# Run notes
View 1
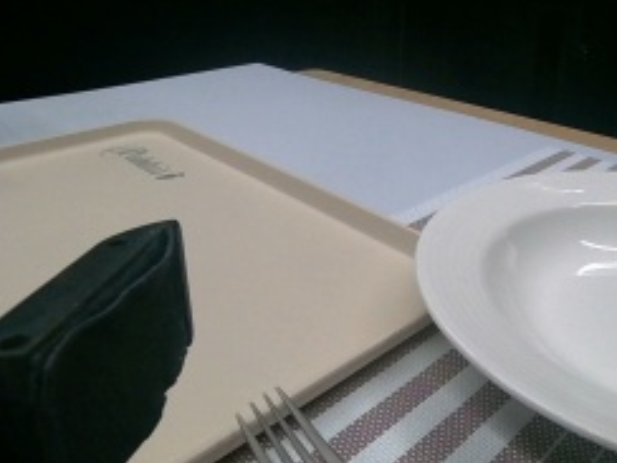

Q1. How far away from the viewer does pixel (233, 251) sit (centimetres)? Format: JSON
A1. {"result_cm": 31.3}

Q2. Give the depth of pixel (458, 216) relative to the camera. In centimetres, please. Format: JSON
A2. {"result_cm": 26.1}

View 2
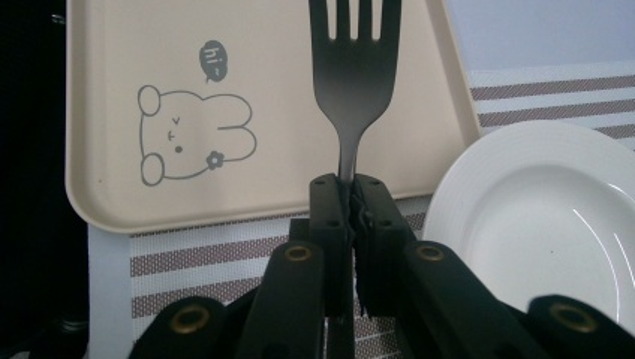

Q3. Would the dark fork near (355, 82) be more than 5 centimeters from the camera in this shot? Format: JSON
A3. {"result": true}

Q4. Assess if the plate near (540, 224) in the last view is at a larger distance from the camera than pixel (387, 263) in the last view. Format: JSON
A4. {"result": true}

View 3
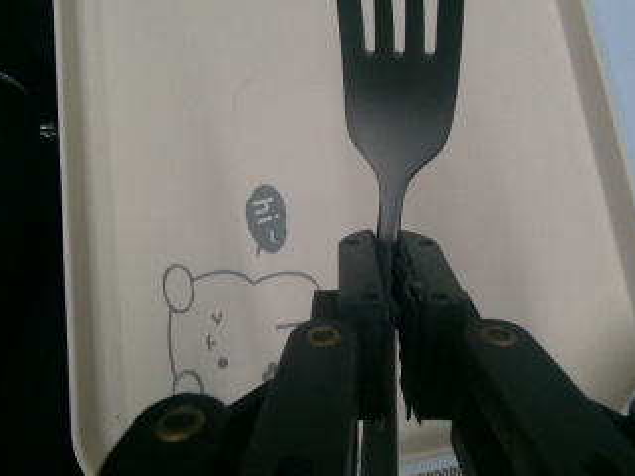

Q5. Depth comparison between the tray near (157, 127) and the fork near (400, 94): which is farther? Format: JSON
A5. {"result": "tray"}

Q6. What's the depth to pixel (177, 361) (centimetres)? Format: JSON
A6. {"result_cm": 19.4}

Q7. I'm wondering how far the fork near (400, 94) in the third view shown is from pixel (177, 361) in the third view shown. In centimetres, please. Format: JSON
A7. {"result_cm": 15.2}

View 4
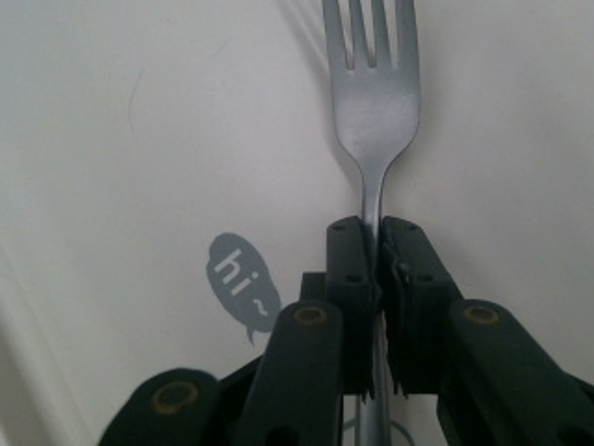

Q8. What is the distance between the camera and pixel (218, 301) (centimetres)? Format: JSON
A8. {"result_cm": 12.8}

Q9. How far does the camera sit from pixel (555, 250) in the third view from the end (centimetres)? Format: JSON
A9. {"result_cm": 22.8}

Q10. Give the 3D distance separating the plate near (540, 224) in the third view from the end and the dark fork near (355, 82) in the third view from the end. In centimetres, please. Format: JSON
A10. {"result_cm": 20.4}

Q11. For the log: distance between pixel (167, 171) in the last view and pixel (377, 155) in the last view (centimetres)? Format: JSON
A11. {"result_cm": 7.2}

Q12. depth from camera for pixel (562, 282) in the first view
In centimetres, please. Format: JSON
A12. {"result_cm": 24.8}

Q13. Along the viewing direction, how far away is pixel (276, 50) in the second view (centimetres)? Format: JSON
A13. {"result_cm": 23.6}

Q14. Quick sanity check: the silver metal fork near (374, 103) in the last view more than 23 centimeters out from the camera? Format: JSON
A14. {"result": false}

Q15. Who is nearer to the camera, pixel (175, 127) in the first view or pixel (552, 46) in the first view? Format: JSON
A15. {"result": "pixel (175, 127) in the first view"}

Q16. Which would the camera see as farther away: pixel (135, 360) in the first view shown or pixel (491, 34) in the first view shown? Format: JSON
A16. {"result": "pixel (491, 34) in the first view shown"}

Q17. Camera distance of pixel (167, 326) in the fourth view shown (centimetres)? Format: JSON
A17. {"result_cm": 13.1}

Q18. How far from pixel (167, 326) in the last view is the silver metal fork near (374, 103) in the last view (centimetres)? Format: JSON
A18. {"result_cm": 9.3}

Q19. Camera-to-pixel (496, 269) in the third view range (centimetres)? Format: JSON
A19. {"result_cm": 20.7}

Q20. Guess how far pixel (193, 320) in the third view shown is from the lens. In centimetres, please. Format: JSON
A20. {"result_cm": 19.8}

